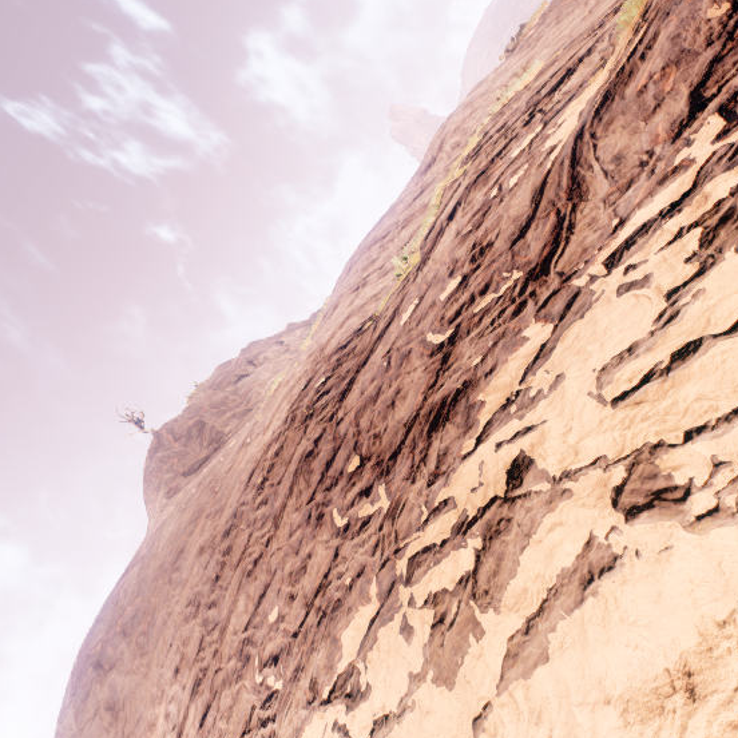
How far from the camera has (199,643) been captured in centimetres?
1007

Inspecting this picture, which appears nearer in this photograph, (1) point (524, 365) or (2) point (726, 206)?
(2) point (726, 206)

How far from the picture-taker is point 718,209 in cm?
263

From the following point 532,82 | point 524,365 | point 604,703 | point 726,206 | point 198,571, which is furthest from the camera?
point 198,571

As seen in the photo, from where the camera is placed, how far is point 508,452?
320 cm

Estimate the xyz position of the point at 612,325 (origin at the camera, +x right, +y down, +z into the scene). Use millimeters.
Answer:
(1584, -276, 2895)

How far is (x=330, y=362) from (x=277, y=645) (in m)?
5.98

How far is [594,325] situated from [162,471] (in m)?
31.6

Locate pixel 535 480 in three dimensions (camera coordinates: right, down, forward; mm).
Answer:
(1056, 718, 2754)

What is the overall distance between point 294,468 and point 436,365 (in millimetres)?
4641

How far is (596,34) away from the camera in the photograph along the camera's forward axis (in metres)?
7.71

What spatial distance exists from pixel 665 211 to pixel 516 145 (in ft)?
15.1

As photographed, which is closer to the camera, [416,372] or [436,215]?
[416,372]

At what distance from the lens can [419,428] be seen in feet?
17.0

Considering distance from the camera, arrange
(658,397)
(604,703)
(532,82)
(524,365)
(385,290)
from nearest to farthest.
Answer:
(604,703) → (658,397) → (524,365) → (532,82) → (385,290)

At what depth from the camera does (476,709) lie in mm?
2212

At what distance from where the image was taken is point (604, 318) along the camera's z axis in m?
3.00

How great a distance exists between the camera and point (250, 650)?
7.28m

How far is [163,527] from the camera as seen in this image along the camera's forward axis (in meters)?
19.6

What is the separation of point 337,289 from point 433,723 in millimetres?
12647

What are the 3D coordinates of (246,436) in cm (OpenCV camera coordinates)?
(-427, 236, 1452)

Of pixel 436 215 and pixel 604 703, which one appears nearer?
pixel 604 703

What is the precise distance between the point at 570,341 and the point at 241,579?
8790 mm
